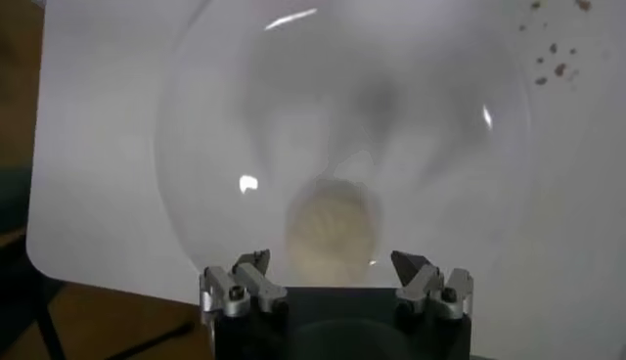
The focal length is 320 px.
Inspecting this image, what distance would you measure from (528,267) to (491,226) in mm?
69

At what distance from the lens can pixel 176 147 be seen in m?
0.27

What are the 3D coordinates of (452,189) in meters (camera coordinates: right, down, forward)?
(0.124, 0.007, 0.291)

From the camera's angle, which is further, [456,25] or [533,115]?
[533,115]

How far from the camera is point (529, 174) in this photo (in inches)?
11.72

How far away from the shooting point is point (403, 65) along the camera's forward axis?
10.65 inches

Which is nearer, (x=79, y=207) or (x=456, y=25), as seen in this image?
(x=456, y=25)

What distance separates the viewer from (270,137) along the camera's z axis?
0.28m

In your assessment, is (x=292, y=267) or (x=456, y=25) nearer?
(x=456, y=25)

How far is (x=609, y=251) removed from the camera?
0.31 metres

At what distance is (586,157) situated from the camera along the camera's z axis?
0.30 m

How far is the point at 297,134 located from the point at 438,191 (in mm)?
138

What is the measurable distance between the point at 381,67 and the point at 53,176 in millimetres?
306

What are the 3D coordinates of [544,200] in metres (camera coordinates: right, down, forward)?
(0.217, 0.018, 0.303)

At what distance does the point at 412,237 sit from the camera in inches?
11.77

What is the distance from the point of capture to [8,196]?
0.66 metres

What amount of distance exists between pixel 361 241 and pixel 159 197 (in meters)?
0.19

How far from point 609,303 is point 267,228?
0.35 metres

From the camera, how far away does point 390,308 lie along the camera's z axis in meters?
0.15

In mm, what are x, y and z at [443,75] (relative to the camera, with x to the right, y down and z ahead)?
(108, -90, 271)

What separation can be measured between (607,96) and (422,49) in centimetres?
18.0
